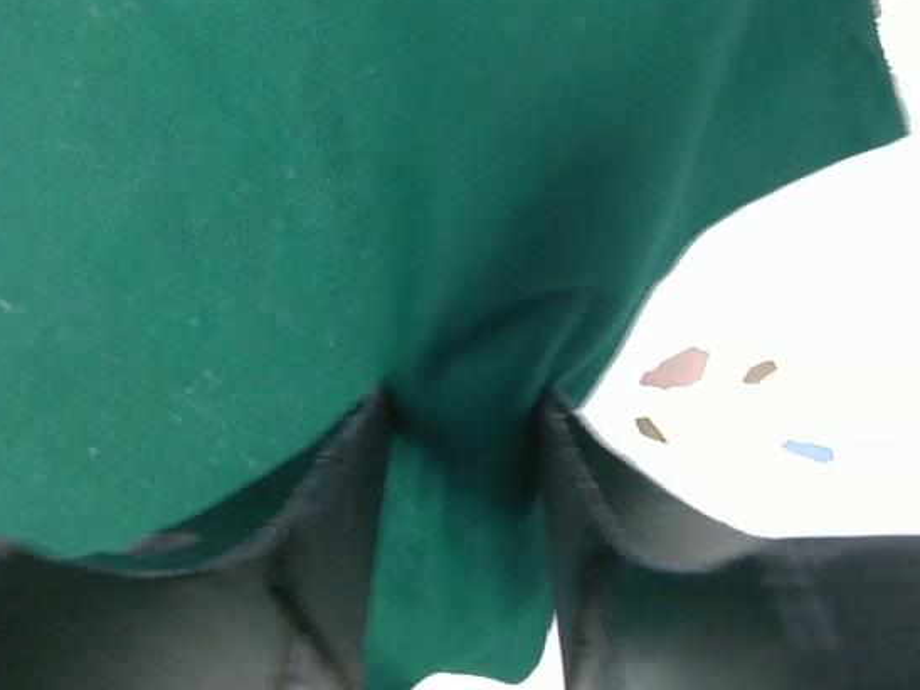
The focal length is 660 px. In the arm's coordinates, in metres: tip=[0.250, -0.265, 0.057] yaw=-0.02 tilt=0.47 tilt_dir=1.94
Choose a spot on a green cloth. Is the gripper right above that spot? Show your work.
Green cloth: at (310, 143)
Spot straight below the gripper: (465, 399)
Offset right in the picture ≈ -0.040 m
Offset up in the picture ≈ 0.052 m
Picture right, in the arm's axes = (cos(yaw), sin(yaw)) = (cos(-0.02), sin(-0.02)) = (1.000, -0.020)
Picture up, in the arm's axes = (-sin(yaw), cos(yaw)) = (0.020, 1.000)
Move = offset right · picture right + offset up · picture up = -0.040 · (1.000, -0.020) + 0.052 · (0.020, 1.000) = (-0.039, 0.053) m
Goal = tip + move = (0.250, -0.265) + (-0.039, 0.053) = (0.211, -0.212) m
Distance to move = √((-0.039)² + 0.053²) = 0.066 m
Lined up (within 0.02 m)? 0.066 ≥ 0.02, so no
